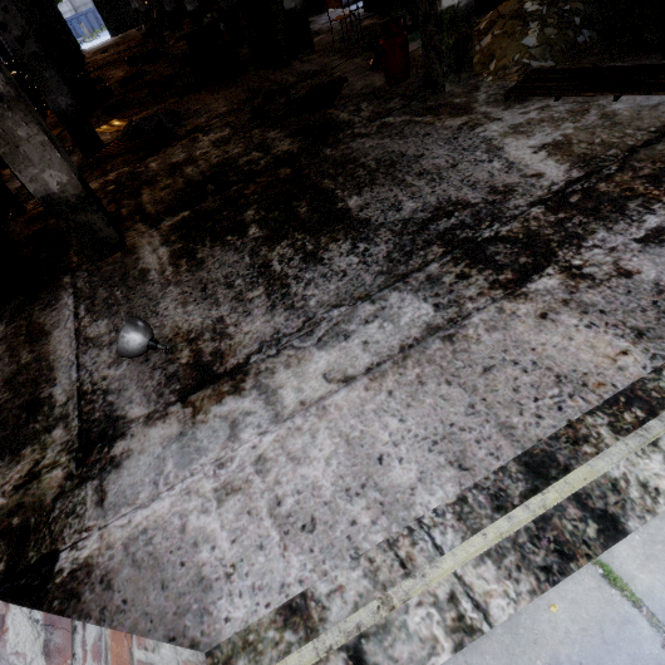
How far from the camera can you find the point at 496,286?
134 inches

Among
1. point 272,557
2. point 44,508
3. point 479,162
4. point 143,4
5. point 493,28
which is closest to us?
point 272,557

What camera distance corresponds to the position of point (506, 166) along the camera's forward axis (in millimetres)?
4643

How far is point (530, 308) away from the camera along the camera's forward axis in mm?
3157

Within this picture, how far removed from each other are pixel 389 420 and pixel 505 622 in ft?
4.04

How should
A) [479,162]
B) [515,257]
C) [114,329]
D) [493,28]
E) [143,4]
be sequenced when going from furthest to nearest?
[143,4] > [493,28] > [479,162] > [114,329] > [515,257]

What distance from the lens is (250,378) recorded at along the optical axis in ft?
11.0

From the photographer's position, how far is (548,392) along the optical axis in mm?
2635

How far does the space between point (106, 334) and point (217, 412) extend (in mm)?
2046

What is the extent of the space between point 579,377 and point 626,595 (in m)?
1.22

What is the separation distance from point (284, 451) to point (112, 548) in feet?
4.29

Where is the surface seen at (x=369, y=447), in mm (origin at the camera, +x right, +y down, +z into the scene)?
(239, 768, 2653)

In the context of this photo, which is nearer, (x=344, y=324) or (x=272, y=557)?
(x=272, y=557)

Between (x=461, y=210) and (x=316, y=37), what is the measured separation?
11035 millimetres

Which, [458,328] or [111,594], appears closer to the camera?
[111,594]

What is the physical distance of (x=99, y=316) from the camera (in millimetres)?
4601

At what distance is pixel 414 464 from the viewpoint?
2.50m

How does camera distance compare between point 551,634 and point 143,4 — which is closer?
point 551,634

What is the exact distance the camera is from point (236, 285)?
14.3 feet

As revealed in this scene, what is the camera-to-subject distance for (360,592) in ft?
6.82

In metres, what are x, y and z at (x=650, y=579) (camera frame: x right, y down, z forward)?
(1.52, 1.18, 1.95)

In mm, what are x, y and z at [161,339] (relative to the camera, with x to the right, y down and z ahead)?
(-1755, 76, 4012)

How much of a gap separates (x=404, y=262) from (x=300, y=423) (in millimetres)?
1897
